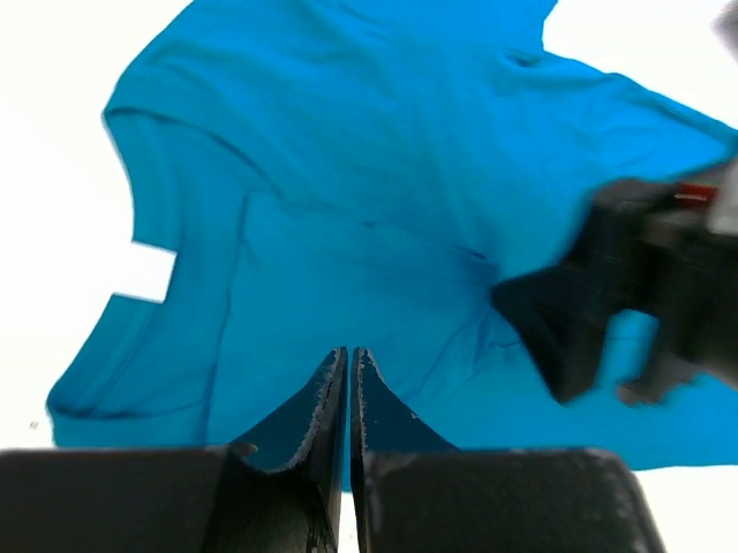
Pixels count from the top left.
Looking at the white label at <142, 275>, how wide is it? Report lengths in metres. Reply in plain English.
To grasp the white label at <142, 275>, the gripper must open about 0.026 metres.
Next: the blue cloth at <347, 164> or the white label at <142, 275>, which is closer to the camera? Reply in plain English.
Comparing the blue cloth at <347, 164> and the white label at <142, 275>, the smaller distance from the camera belongs to the white label.
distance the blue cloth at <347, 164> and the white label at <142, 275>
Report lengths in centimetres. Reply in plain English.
The blue cloth at <347, 164> and the white label at <142, 275> are 13.4 centimetres apart.
